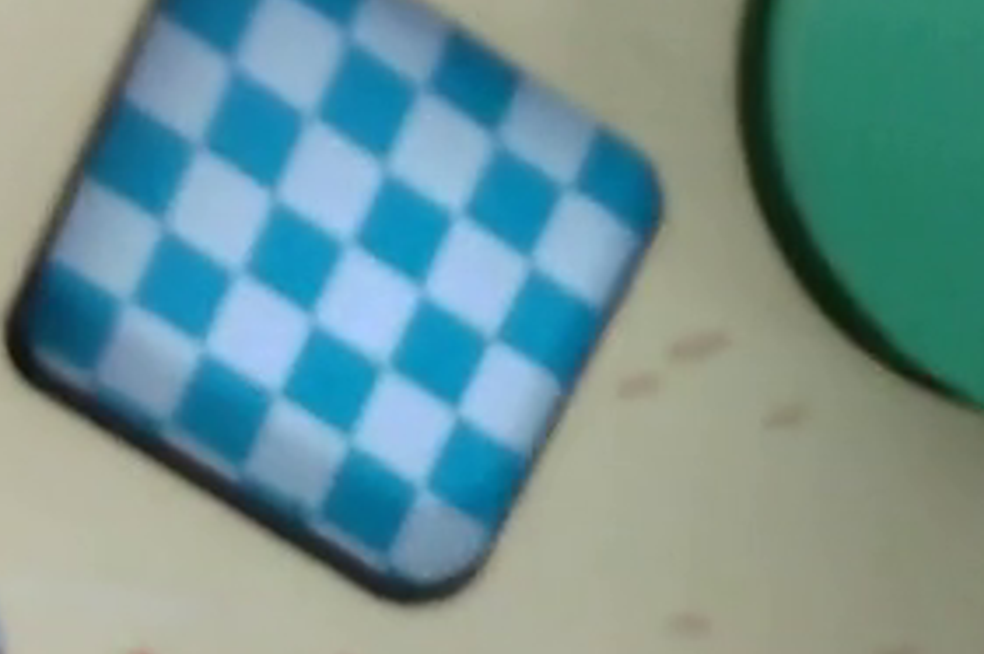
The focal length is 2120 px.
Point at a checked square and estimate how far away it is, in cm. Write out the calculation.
Position in the image: (337, 264)
Edges: (105, 118), (569, 393)
Size in the image = √((569 - 105)² + (393 - 118)²) = 539 px
True size ≈ 2.7 cm
Depth = focal length × true size / size in the image = 2120 × 2.7 / 539 = 10.6 cm
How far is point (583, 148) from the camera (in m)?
0.109
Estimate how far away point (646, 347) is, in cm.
11.1
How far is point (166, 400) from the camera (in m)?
0.110
